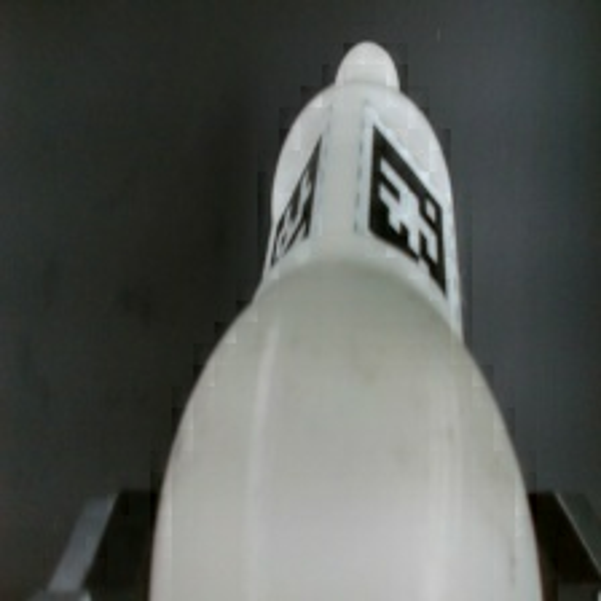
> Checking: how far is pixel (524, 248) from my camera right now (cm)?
21.7cm.
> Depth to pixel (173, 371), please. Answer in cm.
21.3cm.
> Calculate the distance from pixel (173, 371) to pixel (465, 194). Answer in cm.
15.5cm.
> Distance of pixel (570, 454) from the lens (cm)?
22.8cm.
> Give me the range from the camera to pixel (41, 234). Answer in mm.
204mm.
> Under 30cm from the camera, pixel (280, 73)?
Yep.
